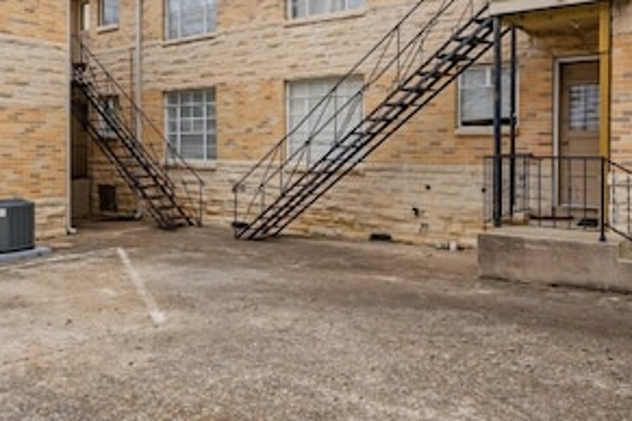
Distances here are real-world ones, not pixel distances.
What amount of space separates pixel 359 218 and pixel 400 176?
1329mm

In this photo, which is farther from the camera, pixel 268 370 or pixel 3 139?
pixel 3 139

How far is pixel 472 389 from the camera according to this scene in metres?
5.29

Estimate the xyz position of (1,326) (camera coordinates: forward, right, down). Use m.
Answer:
(6.92, -3.51, 1.28)

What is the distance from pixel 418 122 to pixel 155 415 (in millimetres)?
9429

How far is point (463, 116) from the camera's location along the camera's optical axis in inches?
488

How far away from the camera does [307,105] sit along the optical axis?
47.3ft

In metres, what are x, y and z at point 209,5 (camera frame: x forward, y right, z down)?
(15.86, -2.77, -5.33)

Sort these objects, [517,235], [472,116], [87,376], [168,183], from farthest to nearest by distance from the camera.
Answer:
[168,183] → [472,116] → [517,235] → [87,376]

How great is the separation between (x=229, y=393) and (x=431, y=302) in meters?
3.83

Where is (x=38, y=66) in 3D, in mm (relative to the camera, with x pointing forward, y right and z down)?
(13081, -6015, -3130)

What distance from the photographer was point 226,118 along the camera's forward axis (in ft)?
51.0

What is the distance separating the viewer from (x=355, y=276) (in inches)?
390

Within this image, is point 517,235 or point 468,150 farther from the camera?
point 468,150

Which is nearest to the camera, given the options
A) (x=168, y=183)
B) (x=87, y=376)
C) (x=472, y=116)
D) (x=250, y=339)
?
(x=87, y=376)

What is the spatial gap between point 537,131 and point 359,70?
3918 millimetres

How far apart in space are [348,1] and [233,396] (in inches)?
419

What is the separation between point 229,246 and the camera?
12.8m

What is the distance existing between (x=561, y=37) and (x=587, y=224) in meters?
3.24

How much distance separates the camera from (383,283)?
9444 millimetres

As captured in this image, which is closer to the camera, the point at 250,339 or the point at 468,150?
the point at 250,339

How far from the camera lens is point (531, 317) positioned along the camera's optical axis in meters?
7.51

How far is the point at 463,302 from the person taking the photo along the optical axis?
8233 mm
